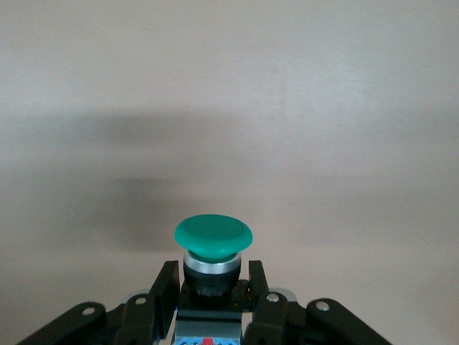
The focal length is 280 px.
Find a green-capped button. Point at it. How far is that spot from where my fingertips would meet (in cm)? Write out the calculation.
Where the fingertips would meet: pixel (212, 274), depth ≈ 16.4 cm
Green-capped button: pixel (214, 236), depth ≈ 13.0 cm
Forward = object depth - fingertip depth = 13.0 - 16.4 = -3.4 cm
Right of the fingertips ≈ 0.3 cm
Down from the fingertips ≈ -3.0 cm
Straight-line distance = sqrt(forward^2 + right^2 + down^2) = sqrt((-3.4)^2 + 0.3^2 + (-3.0)^2) = 4.5 cm
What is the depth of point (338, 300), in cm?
33.6
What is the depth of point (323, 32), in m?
0.265
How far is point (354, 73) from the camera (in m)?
0.275
